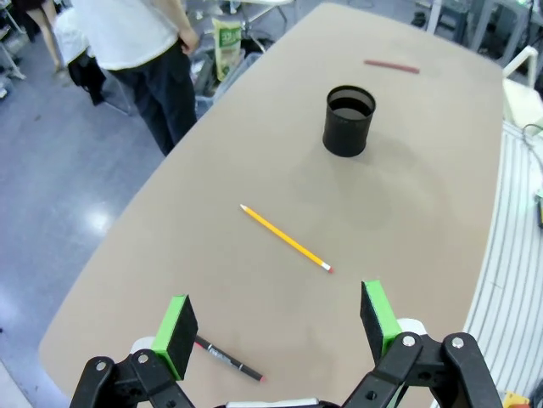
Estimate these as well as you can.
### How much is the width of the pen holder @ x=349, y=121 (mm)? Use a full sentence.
The real width of the pen holder @ x=349, y=121 is roughly 74 mm.

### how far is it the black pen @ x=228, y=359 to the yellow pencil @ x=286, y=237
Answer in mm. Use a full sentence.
From the black pen @ x=228, y=359 to the yellow pencil @ x=286, y=237 it is 202 mm.

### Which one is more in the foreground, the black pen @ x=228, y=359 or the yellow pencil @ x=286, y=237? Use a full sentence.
From the camera's viewpoint, the closer of the black pen @ x=228, y=359 and the yellow pencil @ x=286, y=237 is the black pen.

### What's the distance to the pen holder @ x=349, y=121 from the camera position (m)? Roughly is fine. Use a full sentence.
Along the camera's viewing axis, the pen holder @ x=349, y=121 is 0.46 m out.

